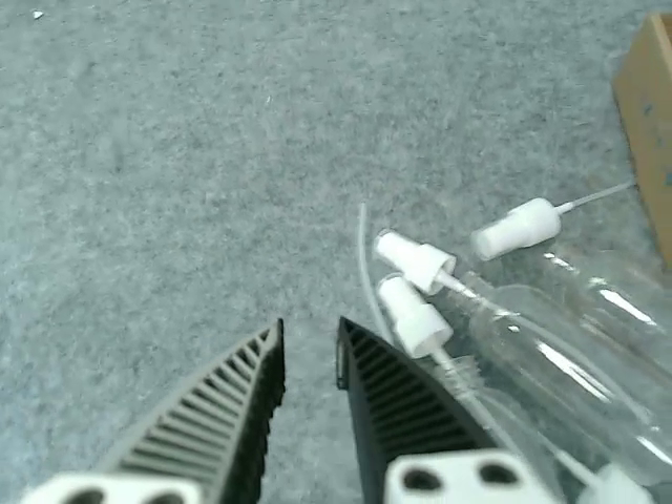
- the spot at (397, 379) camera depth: 10.2 centimeters
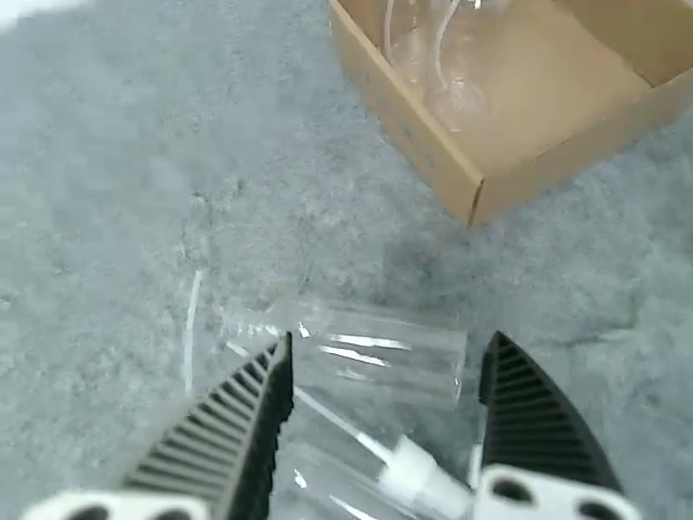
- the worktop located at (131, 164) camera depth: 29.2 centimeters
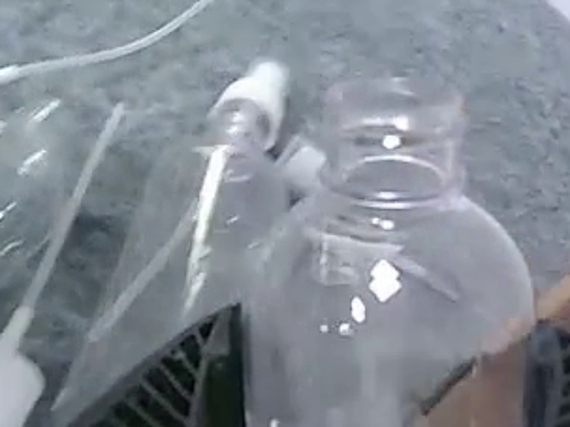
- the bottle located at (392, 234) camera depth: 11.8 centimeters
